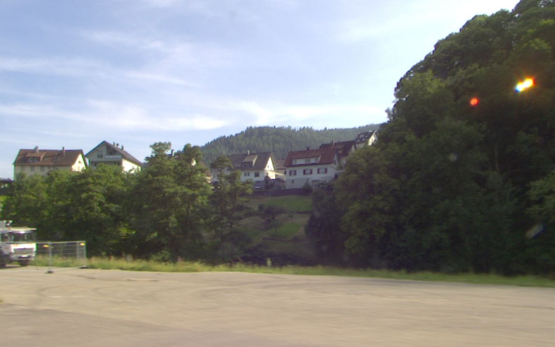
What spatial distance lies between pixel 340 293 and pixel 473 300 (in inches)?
211

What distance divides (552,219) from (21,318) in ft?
196

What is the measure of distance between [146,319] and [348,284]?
1460 centimetres

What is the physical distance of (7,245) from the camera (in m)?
36.2

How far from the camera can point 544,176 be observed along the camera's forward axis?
6535cm

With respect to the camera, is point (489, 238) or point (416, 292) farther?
point (489, 238)

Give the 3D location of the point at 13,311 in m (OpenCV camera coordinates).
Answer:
(-6.23, 3.12, 10.89)

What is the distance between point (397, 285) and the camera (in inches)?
885

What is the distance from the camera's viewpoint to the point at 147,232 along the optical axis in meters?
78.5

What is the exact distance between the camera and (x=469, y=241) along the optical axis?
60375 mm

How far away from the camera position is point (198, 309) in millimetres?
12617

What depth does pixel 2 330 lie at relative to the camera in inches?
324

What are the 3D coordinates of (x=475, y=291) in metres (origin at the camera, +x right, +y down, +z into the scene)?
(8.56, 4.87, 20.09)

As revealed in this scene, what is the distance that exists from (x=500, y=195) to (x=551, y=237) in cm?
848

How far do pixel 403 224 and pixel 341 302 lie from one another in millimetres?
56397

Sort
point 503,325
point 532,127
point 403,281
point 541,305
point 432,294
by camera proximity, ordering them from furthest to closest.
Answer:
point 532,127
point 403,281
point 432,294
point 541,305
point 503,325

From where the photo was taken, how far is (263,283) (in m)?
23.9

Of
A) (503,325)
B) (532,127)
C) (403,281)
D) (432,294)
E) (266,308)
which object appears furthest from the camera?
(532,127)

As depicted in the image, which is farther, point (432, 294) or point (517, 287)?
point (517, 287)

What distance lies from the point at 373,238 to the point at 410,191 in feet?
29.1

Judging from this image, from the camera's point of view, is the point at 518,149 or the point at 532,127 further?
the point at 532,127

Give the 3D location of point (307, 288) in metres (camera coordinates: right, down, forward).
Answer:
(1.43, 5.19, 21.94)

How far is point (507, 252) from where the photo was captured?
198ft
